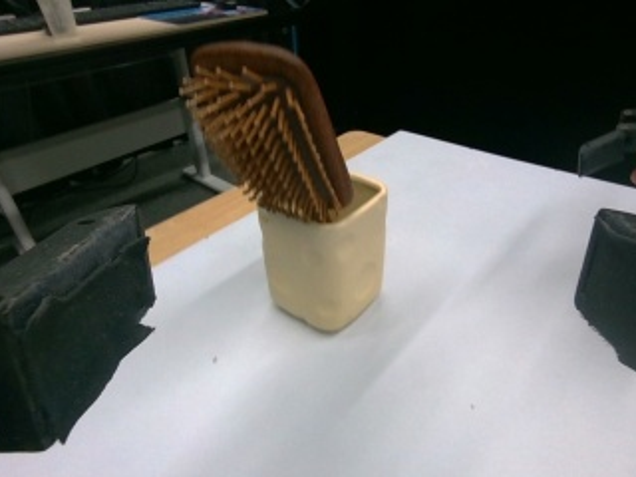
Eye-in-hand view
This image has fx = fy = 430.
(1) What's the straight distance from the spot at (x=154, y=32) over to the spot at (x=485, y=414) (cm)?
Solution: 116.0
(2) Please report the distance between the lens and the spot at (x=159, y=110). Give it in cm.
Solution: 174.7
(3) please estimate depth for the spot at (x=485, y=414)
Give it in cm.
Solution: 29.4
(4) Camera distance of the spot at (x=187, y=193) (cm)?
Solution: 190.4
